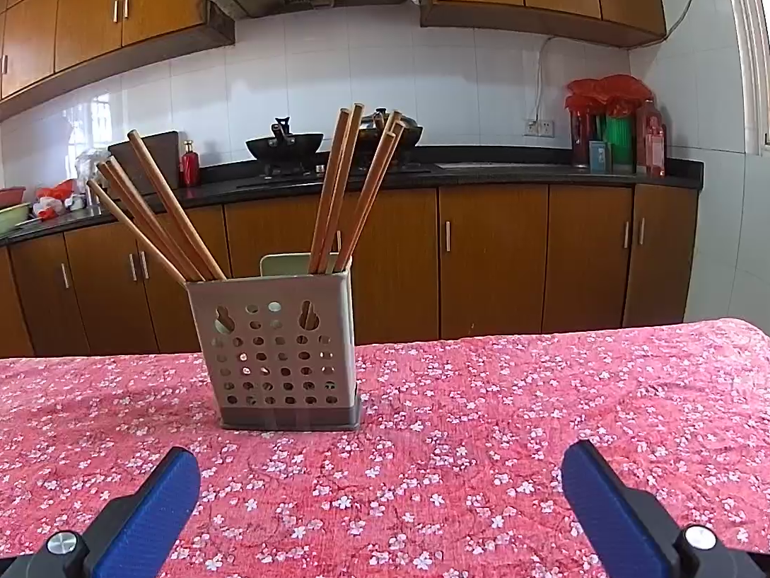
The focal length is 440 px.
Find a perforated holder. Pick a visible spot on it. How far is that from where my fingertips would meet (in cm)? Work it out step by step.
Where the fingertips would meet: at (385, 443), depth ≈ 12.9 cm
Perforated holder: at (278, 333), depth ≈ 33.6 cm
Ahead = object depth - fingertip depth = 33.6 - 12.9 = 20.7 cm
Right of the fingertips ≈ -8.2 cm
Down from the fingertips ≈ -2.8 cm
Total distance = √(ahead² + right² + down²) = √(20.7² + (-8.2)² + (-2.8)²) = 22.4 cm
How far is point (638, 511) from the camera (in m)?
0.07
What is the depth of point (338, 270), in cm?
31.8
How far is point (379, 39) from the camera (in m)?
1.72
